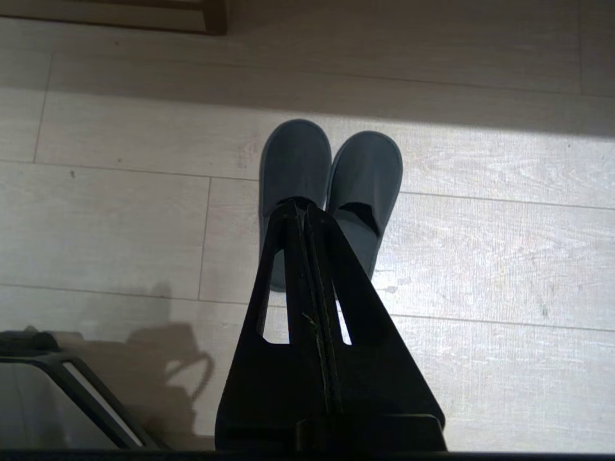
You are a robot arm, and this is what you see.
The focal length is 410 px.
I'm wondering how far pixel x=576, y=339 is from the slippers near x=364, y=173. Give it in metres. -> My estimate is 0.429 metres.
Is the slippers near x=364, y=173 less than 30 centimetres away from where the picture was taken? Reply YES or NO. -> NO.
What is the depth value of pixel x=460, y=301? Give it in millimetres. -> 674 millimetres or so.
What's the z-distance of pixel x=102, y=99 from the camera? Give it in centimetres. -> 65.2 centimetres, roughly.
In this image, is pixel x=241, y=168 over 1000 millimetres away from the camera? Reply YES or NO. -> NO.
